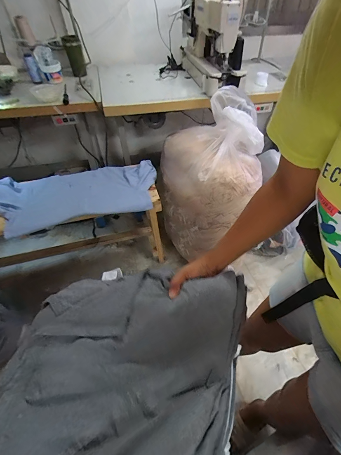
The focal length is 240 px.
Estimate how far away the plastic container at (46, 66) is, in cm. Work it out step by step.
Edge pixels: (37, 45), (60, 82)
True size ≈ 20.7 cm
Size in the image = sqrt((60 - 37)^2 + (82 - 45)^2) = 44 px
Distance = focal length * true size / size in the image = 240 * 20.7 / 44 = 112.9 cm
